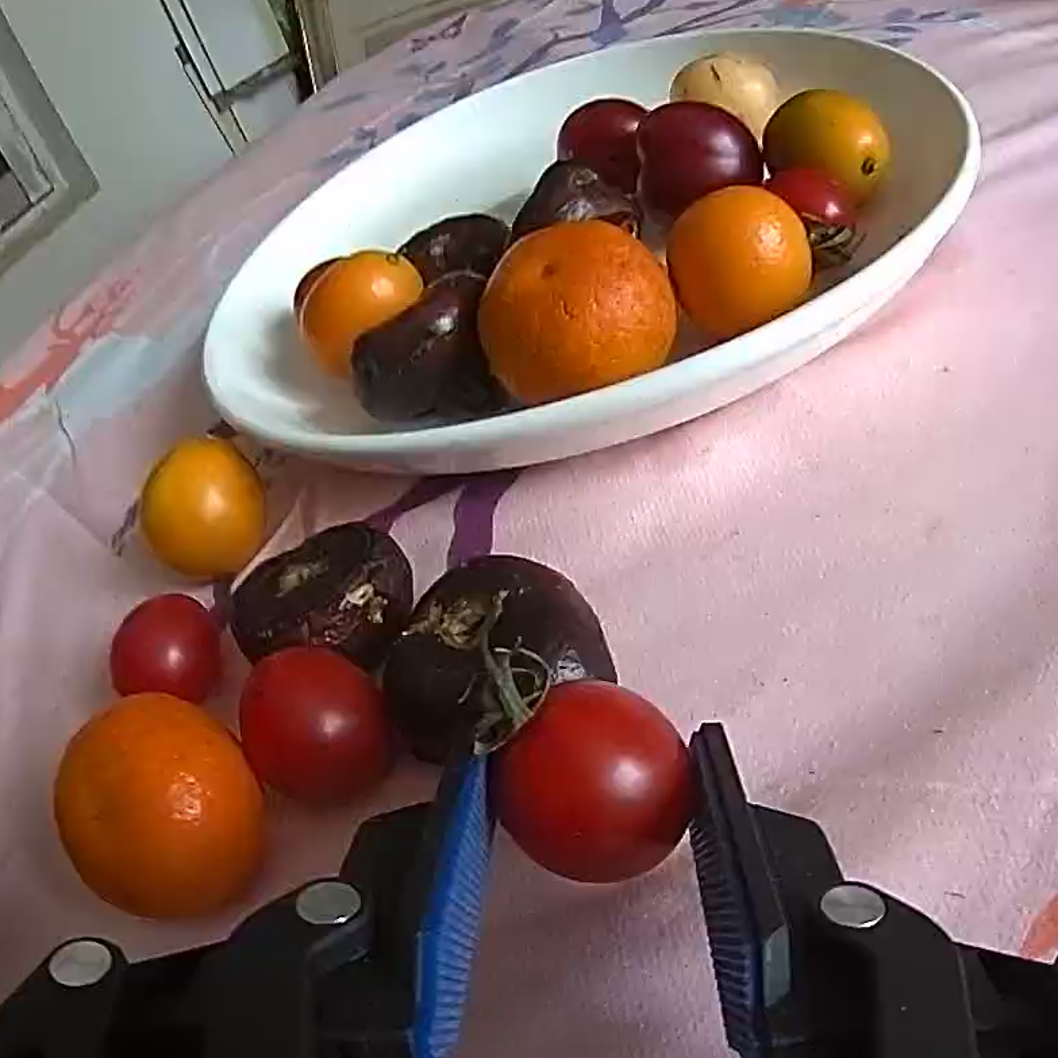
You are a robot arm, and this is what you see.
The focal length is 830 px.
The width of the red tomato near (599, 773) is 27 millimetres.
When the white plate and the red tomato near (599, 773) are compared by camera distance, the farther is the white plate.
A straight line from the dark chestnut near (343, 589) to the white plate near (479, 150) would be 242 millimetres long.
